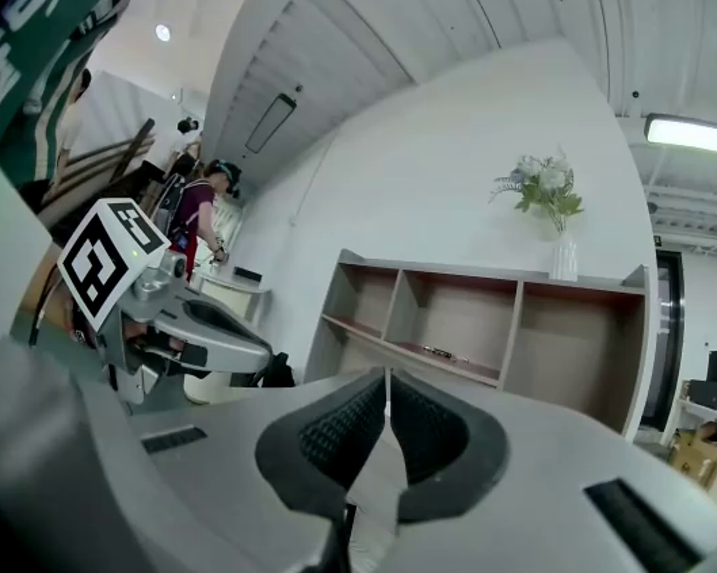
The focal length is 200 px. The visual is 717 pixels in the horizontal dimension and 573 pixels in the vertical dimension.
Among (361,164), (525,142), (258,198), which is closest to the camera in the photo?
(525,142)

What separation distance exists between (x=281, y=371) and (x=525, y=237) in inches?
43.48

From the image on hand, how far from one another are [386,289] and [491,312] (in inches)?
14.88

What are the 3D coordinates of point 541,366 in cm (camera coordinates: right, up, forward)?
(41.5, -20.0, 35.4)

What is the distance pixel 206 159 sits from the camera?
313.1 cm

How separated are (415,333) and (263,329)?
1.289 metres

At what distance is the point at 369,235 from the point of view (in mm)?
946

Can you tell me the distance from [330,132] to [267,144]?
1.161 m

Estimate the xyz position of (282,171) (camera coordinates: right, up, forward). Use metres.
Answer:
(-1.230, 1.763, 2.856)

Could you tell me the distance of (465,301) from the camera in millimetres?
536

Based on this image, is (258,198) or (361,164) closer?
(361,164)

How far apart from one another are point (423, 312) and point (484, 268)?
0.231 m

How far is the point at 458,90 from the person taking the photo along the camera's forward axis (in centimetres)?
78.0

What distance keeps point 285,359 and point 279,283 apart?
0.729 meters

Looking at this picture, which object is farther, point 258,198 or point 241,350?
point 258,198

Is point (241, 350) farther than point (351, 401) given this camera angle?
Yes

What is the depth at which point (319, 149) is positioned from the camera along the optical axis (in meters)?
1.963

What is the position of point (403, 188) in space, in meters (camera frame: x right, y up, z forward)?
(0.202, 0.453, 0.868)

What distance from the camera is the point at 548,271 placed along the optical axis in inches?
15.67

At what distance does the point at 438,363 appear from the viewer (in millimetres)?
434

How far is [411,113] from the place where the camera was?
1.015 metres

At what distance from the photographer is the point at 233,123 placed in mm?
2163

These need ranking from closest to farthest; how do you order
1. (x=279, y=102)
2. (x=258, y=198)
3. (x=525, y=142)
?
1. (x=525, y=142)
2. (x=279, y=102)
3. (x=258, y=198)
